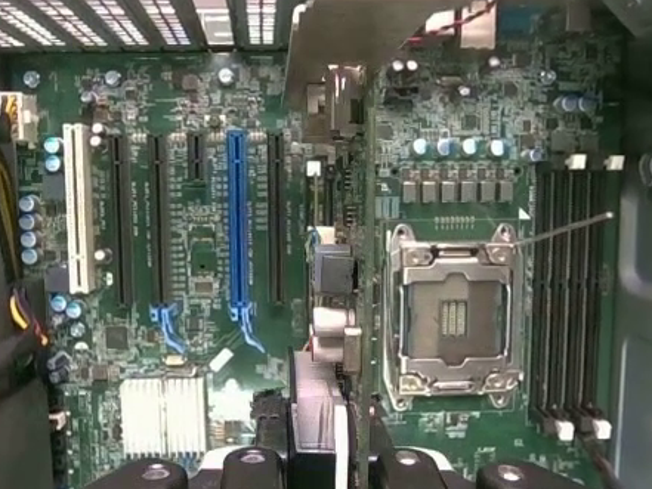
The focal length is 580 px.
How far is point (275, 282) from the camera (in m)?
0.308
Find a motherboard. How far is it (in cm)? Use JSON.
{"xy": [198, 216], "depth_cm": 30.9}
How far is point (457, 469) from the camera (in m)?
0.326
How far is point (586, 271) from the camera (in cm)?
31.7
